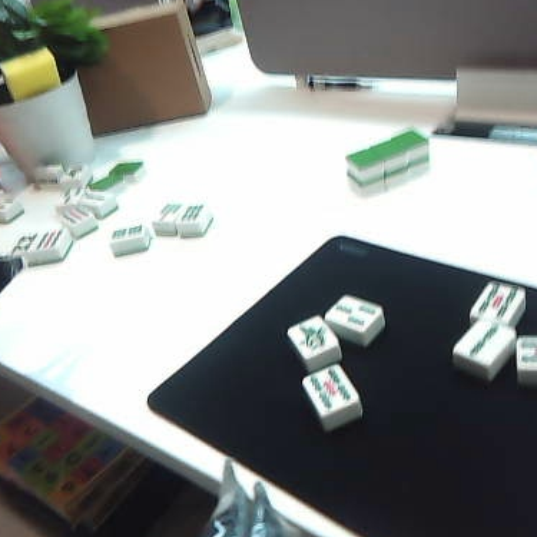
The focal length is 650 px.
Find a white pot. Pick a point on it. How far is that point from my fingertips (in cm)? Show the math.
Where the fingertips would meet: pixel (246, 503), depth ~ 9.6 cm
White pot: pixel (43, 129), depth ~ 98.3 cm
Ahead = object depth - fingertip depth = 98.3 - 9.6 = 88.7 cm
Right of the fingertips ~ -38.8 cm
Down from the fingertips ~ -21.8 cm
Total distance = sqrt(ahead**2 + right**2 + down**2) = sqrt(88.7**2 + (-38.8)**2 + (-21.8)**2) = 99.2 cm
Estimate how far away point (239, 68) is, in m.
1.327
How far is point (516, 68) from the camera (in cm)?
90.4
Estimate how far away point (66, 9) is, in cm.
97.6
